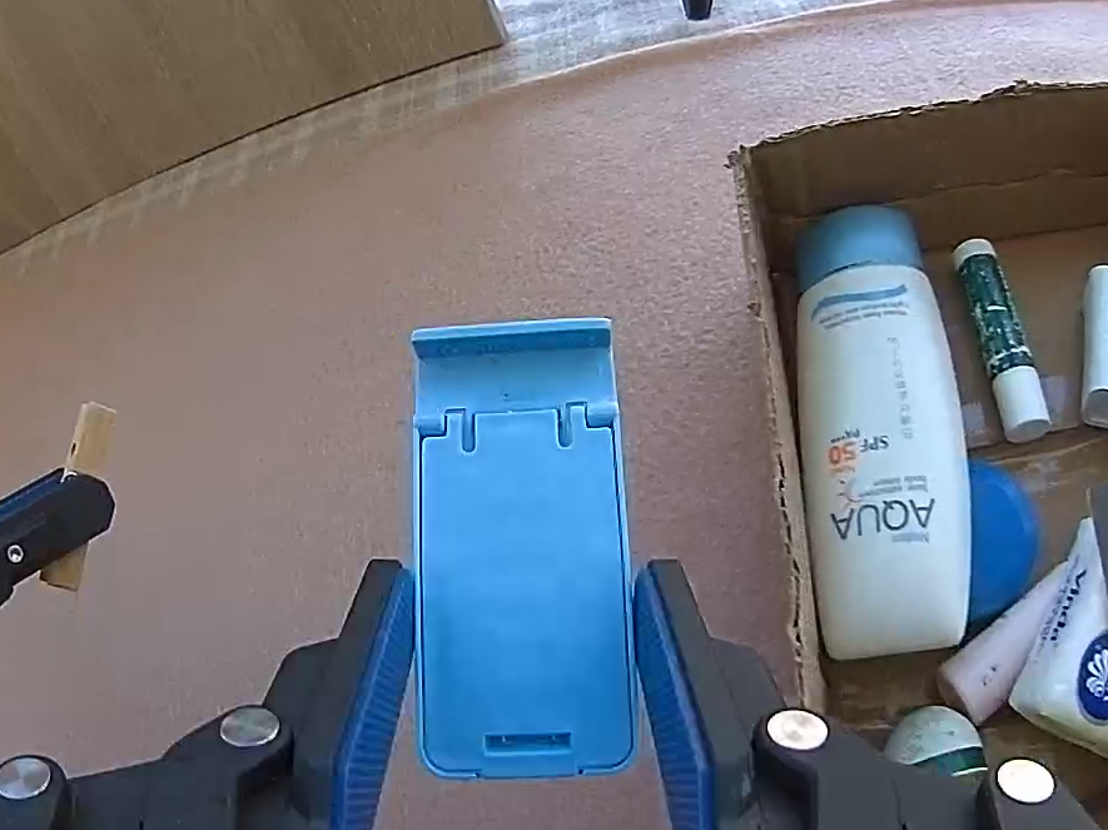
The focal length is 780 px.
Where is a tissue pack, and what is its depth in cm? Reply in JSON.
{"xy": [1083, 656], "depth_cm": 13.6}
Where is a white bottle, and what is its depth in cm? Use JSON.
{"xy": [883, 468], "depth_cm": 18.5}
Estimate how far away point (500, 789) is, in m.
0.22
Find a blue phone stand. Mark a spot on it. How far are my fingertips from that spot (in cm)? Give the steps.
Where the fingertips would meet: pixel (527, 596), depth ≈ 12.9 cm
Blue phone stand: pixel (520, 556), depth ≈ 12.1 cm
Forward = object depth - fingertip depth = 12.1 - 12.9 = -0.8 cm
Right of the fingertips ≈ -0.1 cm
Down from the fingertips ≈ -0.9 cm
Straight-line distance = √(forward² + right² + down²) = √((-0.8)² + (-0.1)² + (-0.9)²) = 1.2 cm
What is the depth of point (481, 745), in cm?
11.1
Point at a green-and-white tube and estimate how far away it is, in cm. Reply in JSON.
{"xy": [995, 331], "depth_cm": 21.1}
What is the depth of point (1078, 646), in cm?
13.8
